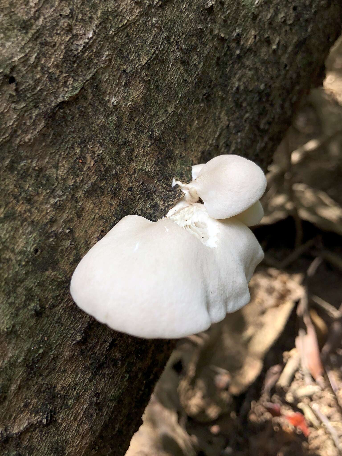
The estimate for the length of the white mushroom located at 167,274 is 3.5 inches.
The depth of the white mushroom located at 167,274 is 6.6 inches.
